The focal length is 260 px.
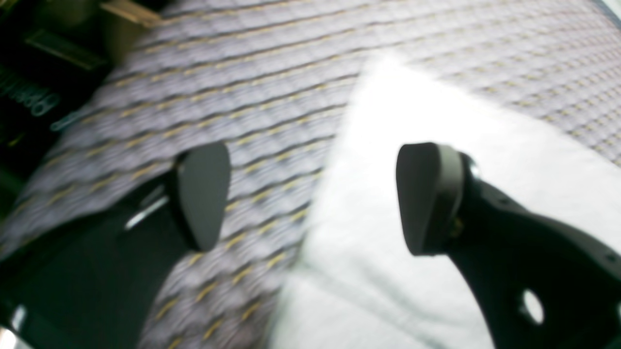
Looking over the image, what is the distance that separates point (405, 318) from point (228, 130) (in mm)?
224

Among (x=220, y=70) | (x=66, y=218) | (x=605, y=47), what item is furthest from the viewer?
(x=605, y=47)

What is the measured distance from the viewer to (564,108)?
0.305 metres

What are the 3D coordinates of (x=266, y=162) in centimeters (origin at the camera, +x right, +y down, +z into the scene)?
(-4.4, -1.3, 23.7)

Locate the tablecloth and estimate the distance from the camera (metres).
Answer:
(242, 73), 0.256 metres

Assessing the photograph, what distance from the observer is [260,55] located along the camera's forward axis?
0.864 feet

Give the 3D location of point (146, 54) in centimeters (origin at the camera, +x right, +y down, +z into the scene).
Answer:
(-15.9, -11.6, 24.6)

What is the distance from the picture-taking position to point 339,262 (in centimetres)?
22.5

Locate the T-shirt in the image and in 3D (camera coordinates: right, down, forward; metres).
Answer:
(388, 271), at (0.064, 0.082, 0.229)

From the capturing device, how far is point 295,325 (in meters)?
0.208

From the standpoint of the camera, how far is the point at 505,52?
1.030 ft

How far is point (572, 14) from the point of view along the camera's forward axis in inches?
13.95

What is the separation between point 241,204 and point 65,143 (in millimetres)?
155

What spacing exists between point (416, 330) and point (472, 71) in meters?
0.278

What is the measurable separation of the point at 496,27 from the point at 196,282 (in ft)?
1.412

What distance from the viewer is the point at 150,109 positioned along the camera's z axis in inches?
9.22

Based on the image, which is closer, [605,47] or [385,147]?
[385,147]

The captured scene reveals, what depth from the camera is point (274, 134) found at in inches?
9.63

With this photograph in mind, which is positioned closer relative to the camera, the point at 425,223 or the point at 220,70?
the point at 425,223
